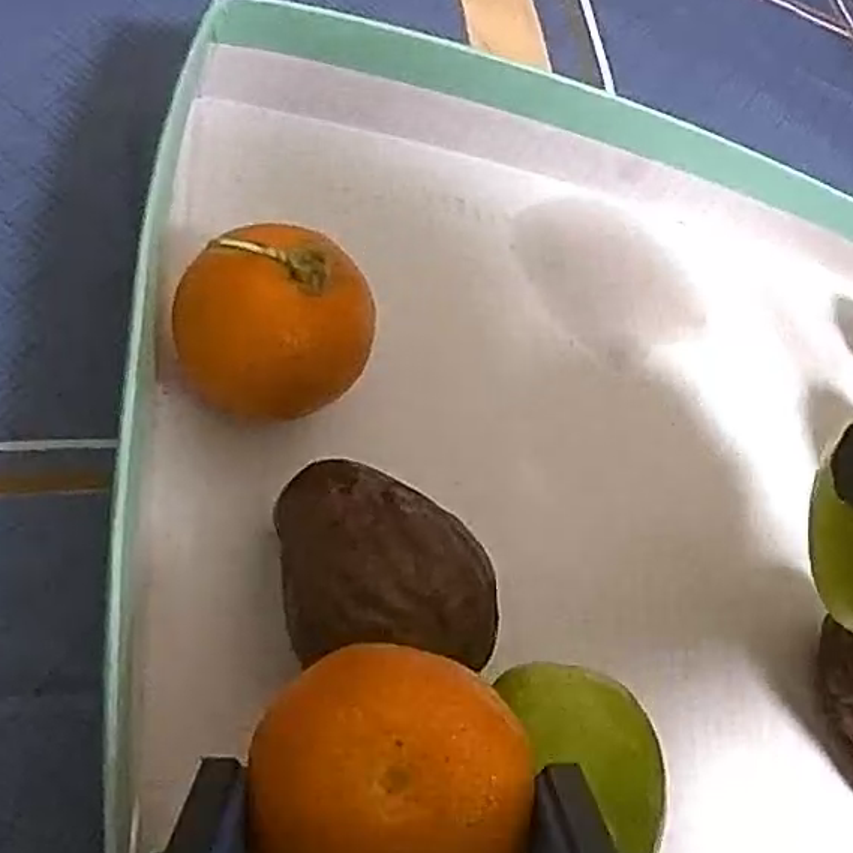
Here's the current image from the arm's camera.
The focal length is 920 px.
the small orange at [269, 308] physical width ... 4cm
